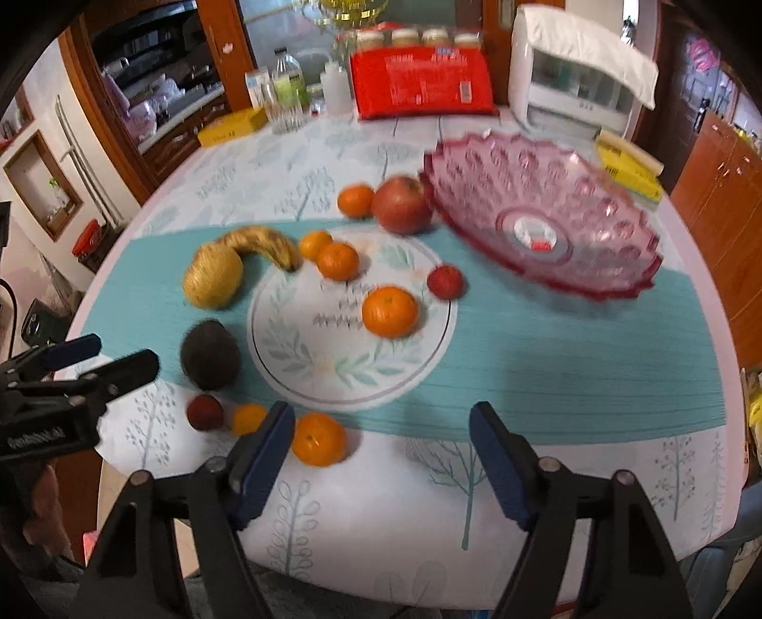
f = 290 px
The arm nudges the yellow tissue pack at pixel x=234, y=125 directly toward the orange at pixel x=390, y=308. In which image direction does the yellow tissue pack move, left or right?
right
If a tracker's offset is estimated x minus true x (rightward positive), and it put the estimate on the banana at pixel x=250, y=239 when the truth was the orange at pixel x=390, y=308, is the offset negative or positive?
negative
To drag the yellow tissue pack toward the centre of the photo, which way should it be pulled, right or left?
right
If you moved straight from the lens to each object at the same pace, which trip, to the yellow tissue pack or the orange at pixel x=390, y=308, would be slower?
the yellow tissue pack
